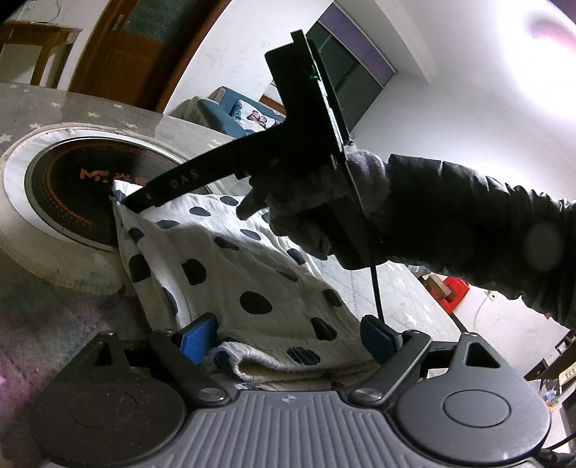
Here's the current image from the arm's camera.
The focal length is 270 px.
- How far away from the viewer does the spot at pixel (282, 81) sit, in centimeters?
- about 13.8 centimeters
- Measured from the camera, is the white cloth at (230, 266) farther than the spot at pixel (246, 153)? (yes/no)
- yes
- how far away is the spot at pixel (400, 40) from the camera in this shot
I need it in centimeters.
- about 228.9 centimeters
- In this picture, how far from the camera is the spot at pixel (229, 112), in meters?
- about 1.931 meters
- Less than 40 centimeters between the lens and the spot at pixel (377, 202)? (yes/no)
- yes
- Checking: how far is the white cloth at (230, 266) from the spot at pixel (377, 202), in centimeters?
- about 11.7 centimeters
